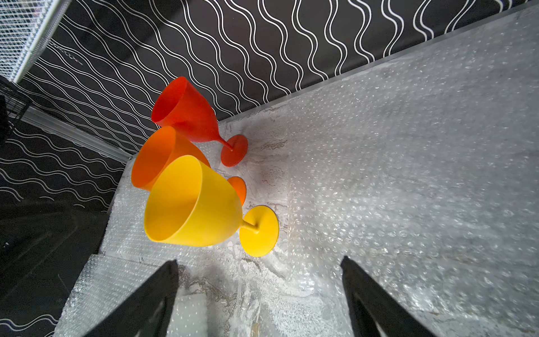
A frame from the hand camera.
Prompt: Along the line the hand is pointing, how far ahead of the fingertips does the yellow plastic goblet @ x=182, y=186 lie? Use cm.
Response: 13.0 cm

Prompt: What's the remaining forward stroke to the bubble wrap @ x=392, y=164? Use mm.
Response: 161 mm

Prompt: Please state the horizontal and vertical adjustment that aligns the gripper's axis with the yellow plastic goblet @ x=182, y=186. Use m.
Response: 0.099 m left, 0.034 m down

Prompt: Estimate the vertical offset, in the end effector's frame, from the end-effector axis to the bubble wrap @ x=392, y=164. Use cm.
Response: 2.0 cm down

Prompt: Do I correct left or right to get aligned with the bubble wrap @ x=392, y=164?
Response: Right

